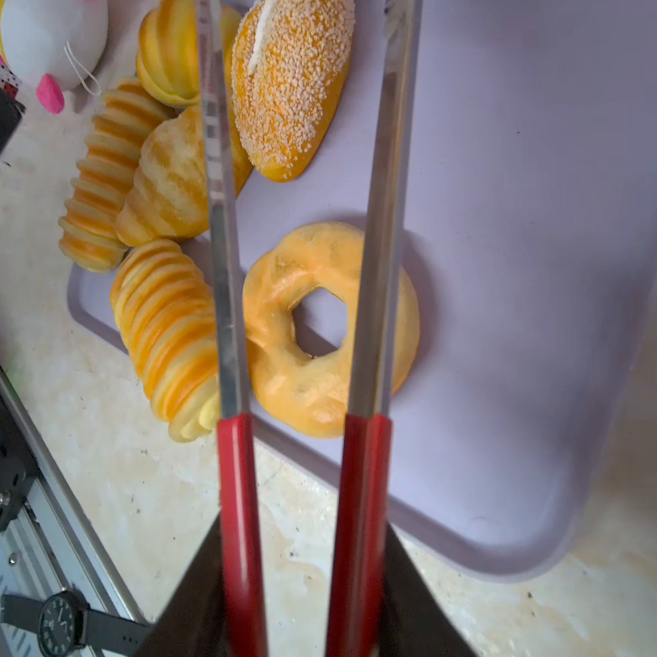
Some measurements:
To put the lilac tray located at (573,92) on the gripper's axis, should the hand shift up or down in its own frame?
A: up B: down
A
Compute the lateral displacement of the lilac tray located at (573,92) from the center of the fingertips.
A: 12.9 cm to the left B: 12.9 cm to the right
B
